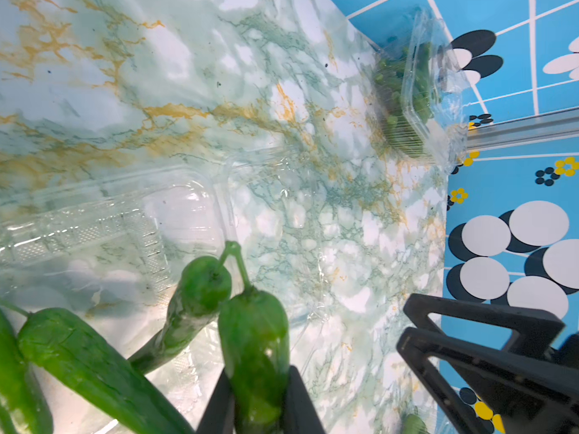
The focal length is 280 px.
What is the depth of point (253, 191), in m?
0.234
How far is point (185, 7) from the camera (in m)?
0.193
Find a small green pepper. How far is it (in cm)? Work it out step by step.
Position in the image: (253, 319)
Endpoints: (224, 361), (288, 357)
Apparent span = √((288 - 224)² + (361 - 357)²) = 64 px
True span ≈ 1.8 cm
Depth = focal length · true span / apparent span = 280 · 1.8 / 64 = 7.9 cm
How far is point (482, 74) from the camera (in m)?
0.430
